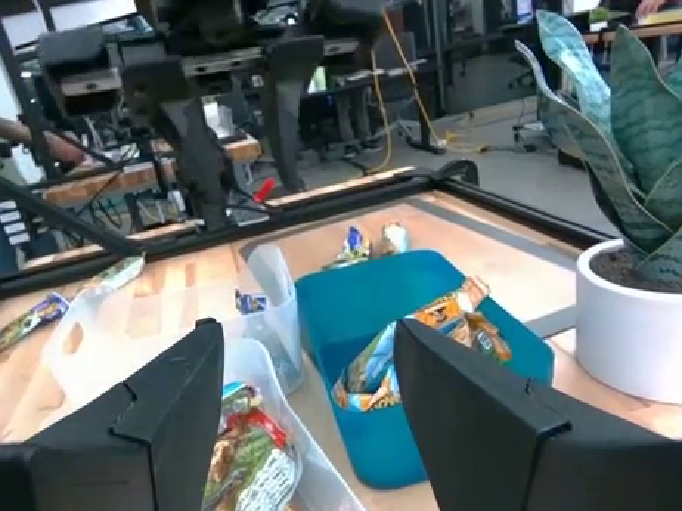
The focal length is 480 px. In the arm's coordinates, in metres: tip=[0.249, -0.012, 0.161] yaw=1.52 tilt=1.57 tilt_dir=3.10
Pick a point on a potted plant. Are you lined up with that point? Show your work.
Potted plant: at (654, 130)
Where the gripper would land if lowered straight down: below the image
Error right in the image ≈ 0.204 m
Error up in the image ≈ 0.182 m
Image right, in the arm's axes = (cos(yaw), sin(yaw)) = (cos(1.52), sin(1.52)) = (0.051, 0.999)
Image up, in the arm's axes = (-sin(yaw), cos(yaw)) = (-0.999, 0.051)
Move = error right × image right + error up × image up = 0.204 × (0.051, 0.999) + 0.182 × (-0.999, 0.051) = (-0.171, 0.213) m
New position = tip + move = (0.249, -0.012) + (-0.171, 0.213) = (0.078, 0.201) m
Distance to move = √((-0.171)² + 0.213²) = 0.273 m
Lined up (within 0.02 m)? 0.273 ≥ 0.02, so no
